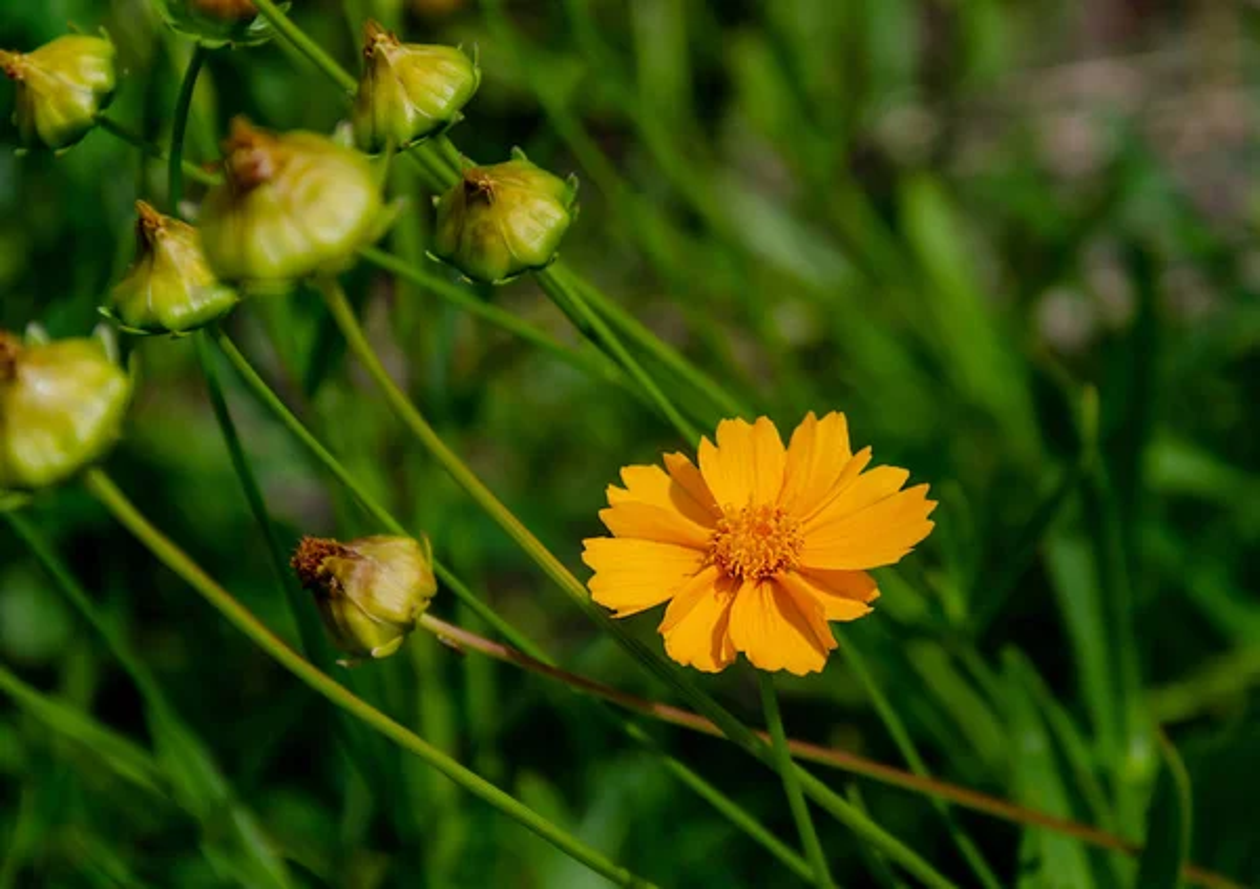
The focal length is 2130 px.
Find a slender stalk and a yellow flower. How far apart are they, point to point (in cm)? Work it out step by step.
Slender stalk: pixel (492, 616), depth ≈ 25.6 cm
Yellow flower: pixel (754, 543), depth ≈ 26.3 cm
Difference across the image ≈ 3.3 cm
Depth difference = 26.3 - 25.6 = 0.7 cm
Total distance = √(difference across the image² + depth difference²) = √(3.3² + 0.7²) = 3.4 cm
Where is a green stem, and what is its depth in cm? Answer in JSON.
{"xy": [253, 494], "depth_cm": 27.4}
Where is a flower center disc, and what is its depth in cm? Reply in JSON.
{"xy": [754, 543], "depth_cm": 26.3}
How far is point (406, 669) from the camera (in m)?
0.364
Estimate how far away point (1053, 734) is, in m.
0.318
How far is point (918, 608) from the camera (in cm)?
33.9
